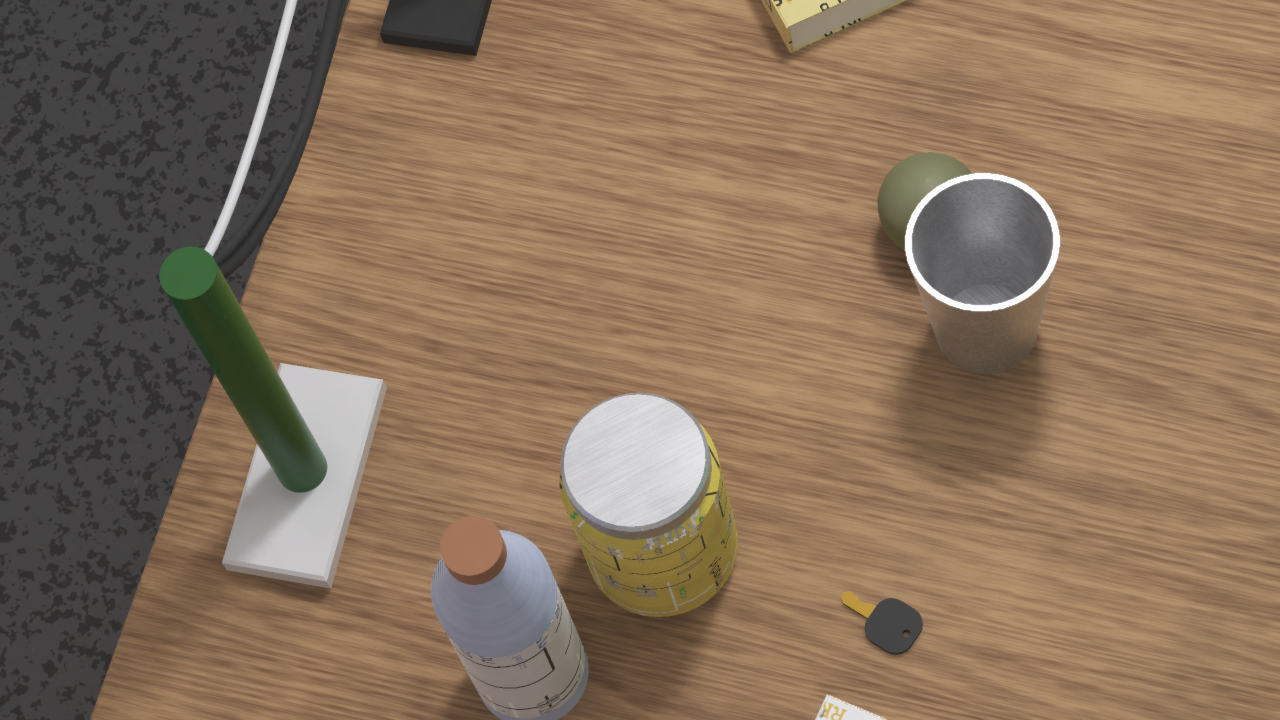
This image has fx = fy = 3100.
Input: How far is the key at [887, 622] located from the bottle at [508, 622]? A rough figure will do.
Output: 0.2 metres.
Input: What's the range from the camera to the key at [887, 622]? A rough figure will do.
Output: 1.6 metres.
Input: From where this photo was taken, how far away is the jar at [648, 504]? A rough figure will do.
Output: 1.5 metres.
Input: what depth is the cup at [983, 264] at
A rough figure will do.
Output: 1.7 metres.
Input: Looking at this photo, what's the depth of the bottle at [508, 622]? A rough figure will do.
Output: 1.5 metres.
